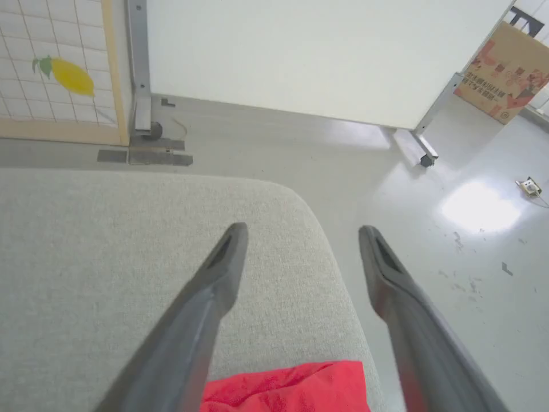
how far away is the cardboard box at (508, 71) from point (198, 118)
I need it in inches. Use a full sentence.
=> Measured point to point, point (198, 118) and the cardboard box at (508, 71) are 77.7 in apart.
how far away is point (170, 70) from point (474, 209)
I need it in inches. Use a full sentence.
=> Measured point to point, point (474, 209) and point (170, 70) are 53.2 in apart.
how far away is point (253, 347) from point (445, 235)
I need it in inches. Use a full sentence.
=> Measured point to point, point (445, 235) and point (253, 347) are 42.2 in apart.
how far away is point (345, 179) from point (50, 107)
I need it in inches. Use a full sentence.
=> Measured point to point, point (50, 107) and point (345, 179) are 37.4 in apart.
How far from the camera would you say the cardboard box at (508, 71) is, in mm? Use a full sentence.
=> From where the picture was taken, the cardboard box at (508, 71) is about 1680 mm away.
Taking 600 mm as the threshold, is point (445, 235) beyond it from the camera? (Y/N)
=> Y
